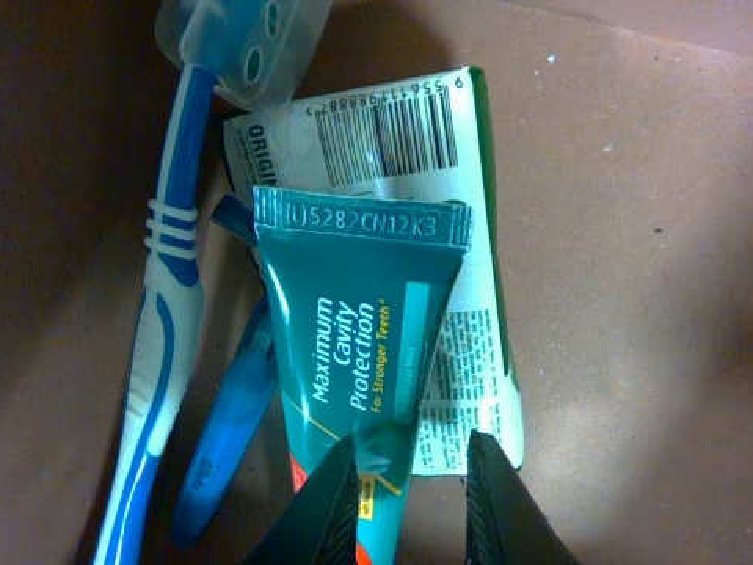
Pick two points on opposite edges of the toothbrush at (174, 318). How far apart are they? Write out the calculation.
Physical size: about 1.0 cm
Opposite edges: (140, 313), (197, 322)
Size in the image = sqrt((197 - 140)^2 + (322 - 313)^2) = 58 px
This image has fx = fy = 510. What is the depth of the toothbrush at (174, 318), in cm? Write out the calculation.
Distance = focal length * physical size / size in the image = 510 * 1.0 / 58 = 8.8 cm
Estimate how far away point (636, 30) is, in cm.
11.2
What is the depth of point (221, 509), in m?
0.153
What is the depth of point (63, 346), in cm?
9.6
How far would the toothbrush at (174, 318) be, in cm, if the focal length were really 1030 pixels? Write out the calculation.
Distance = focal length * physical size / size in the image = 1030 * 1.0 / 58 = 17.8 cm
